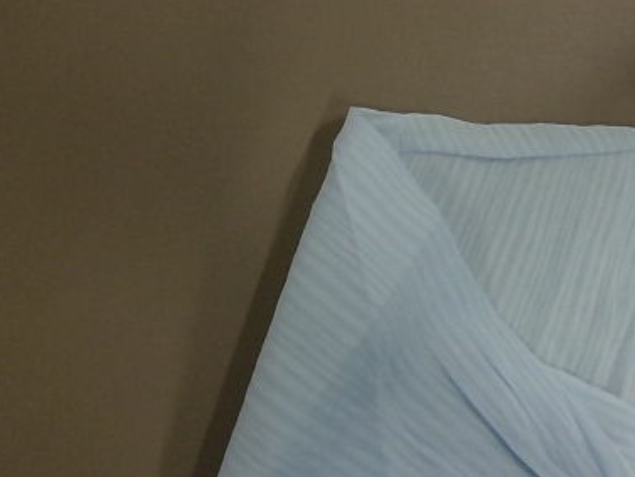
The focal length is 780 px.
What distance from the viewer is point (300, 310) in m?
0.281

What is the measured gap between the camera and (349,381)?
28.2 cm

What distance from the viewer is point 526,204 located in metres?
0.317

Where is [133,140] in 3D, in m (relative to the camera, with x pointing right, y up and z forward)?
(-0.063, 0.034, 0.278)

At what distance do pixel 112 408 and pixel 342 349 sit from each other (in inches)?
3.11

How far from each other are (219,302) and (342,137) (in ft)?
0.255

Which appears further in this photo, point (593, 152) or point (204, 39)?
point (593, 152)

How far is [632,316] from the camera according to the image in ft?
1.052

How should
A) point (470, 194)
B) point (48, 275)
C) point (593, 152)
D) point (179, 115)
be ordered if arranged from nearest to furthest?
point (48, 275), point (179, 115), point (470, 194), point (593, 152)

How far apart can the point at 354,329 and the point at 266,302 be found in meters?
0.033

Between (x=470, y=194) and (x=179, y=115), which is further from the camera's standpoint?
(x=470, y=194)

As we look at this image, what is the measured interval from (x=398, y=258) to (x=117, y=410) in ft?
0.364

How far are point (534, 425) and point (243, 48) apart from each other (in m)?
0.182

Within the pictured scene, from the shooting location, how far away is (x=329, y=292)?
286mm

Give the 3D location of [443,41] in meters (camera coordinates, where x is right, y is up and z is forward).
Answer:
(0.053, 0.083, 0.322)

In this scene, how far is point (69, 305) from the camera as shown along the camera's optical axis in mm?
262

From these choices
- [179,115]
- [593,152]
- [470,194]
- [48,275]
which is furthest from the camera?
[593,152]

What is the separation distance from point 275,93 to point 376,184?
5.1 centimetres

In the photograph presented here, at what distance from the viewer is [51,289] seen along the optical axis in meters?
0.261

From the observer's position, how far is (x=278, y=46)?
0.986 ft

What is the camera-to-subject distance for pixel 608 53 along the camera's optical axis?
1.135 feet

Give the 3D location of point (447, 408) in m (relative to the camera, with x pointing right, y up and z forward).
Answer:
(0.048, -0.063, 0.290)

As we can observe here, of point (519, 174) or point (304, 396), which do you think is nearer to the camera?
point (304, 396)
